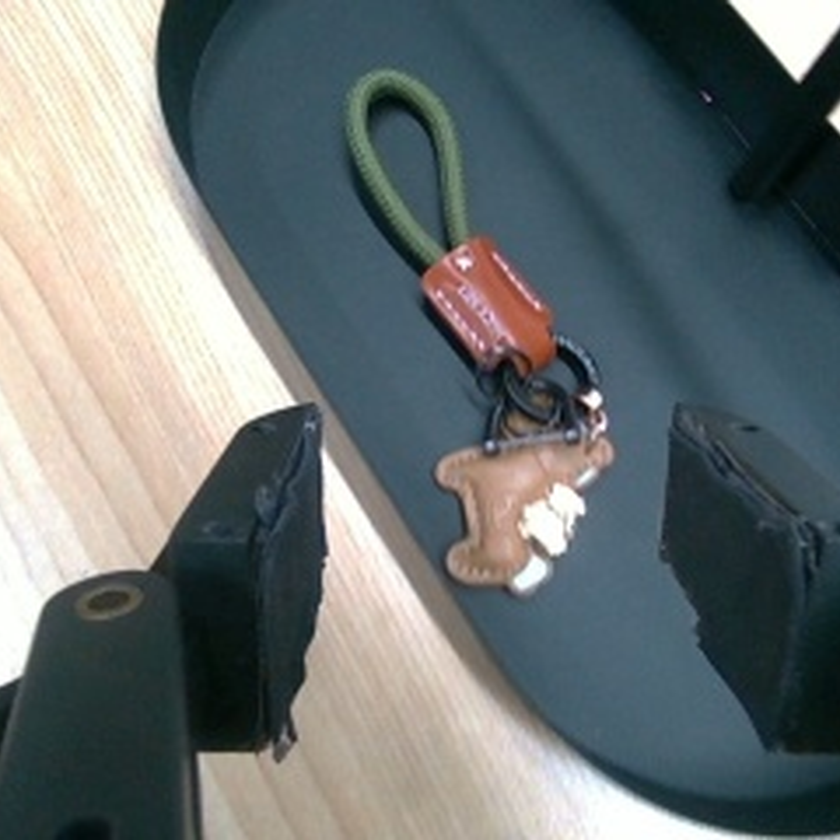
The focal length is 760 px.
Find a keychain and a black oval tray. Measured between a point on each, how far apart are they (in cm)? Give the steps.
Keychain: at (519, 477), depth ≈ 20.4 cm
Black oval tray: at (789, 313), depth ≈ 22.1 cm
Gap in the image plane ≈ 9.3 cm
Depth gap = 22.1 − 20.4 = 1.7 cm
Straight-line distance = √(gap in the image plane² + depth gap²) = √(9.3² + 1.7²) = 9.5 cm
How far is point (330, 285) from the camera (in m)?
0.22
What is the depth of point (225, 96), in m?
0.23
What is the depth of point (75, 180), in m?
0.23
